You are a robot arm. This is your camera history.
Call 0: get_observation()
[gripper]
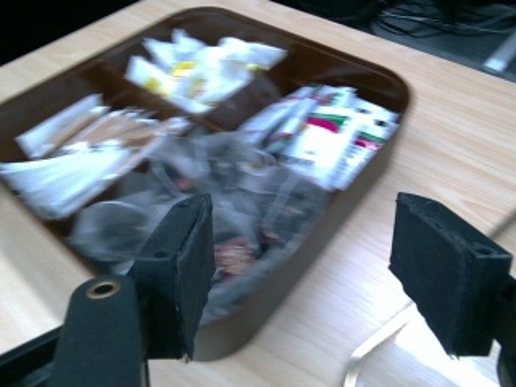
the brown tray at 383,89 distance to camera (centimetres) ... 28.0
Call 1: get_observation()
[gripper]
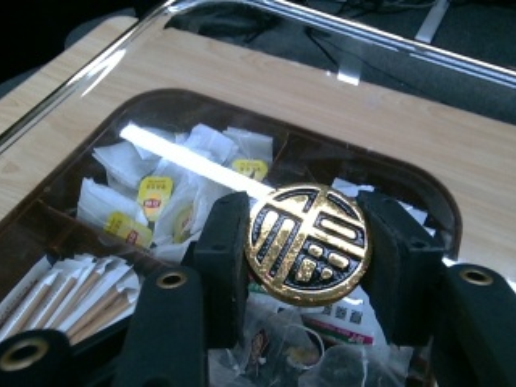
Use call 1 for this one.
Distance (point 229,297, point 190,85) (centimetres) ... 34.2
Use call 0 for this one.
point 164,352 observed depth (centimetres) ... 7.3
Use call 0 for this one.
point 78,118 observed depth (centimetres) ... 29.7
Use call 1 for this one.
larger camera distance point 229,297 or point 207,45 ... point 207,45
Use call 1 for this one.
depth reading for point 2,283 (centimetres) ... 22.0
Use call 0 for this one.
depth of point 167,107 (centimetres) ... 28.6
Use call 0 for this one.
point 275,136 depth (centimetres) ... 25.9
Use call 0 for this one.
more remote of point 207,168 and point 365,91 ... point 365,91
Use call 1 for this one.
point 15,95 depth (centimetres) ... 37.7
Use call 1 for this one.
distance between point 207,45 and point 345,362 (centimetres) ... 37.4
